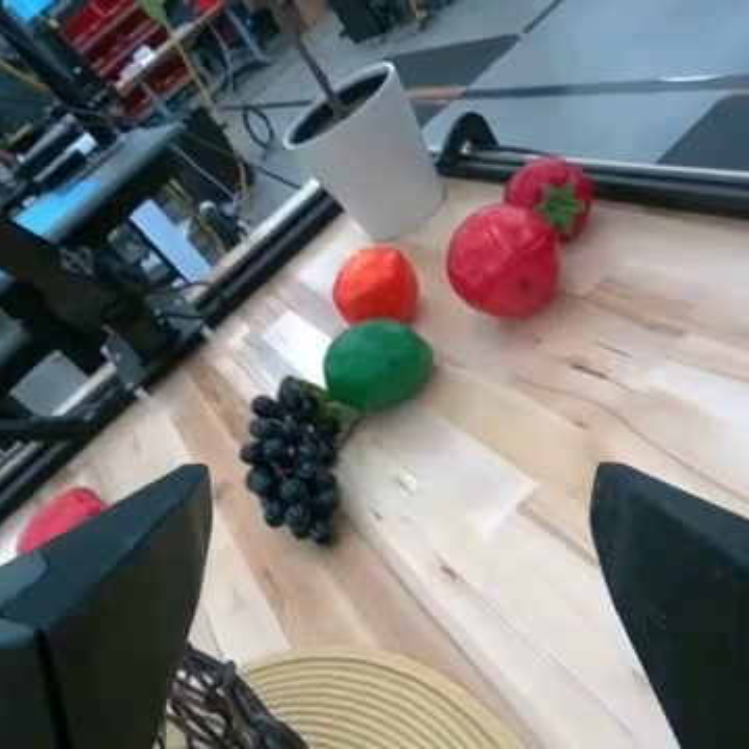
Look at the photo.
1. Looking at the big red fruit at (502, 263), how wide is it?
Around 7.9cm
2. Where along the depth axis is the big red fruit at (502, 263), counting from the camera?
Around 46.8cm
